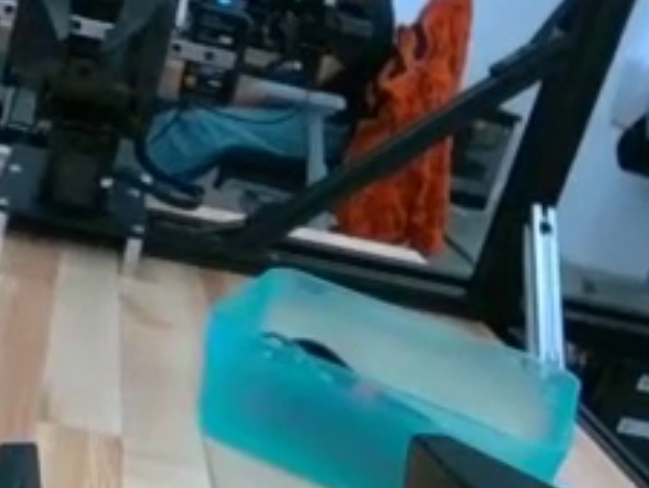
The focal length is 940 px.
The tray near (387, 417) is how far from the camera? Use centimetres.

46.6

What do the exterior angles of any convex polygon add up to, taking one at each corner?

They always add up to 360 degrees.

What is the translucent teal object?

An open rectangular container

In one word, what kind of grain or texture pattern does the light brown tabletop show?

Woodgrain

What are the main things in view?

Container, tabletop, metal frame, seated person, draped cloth

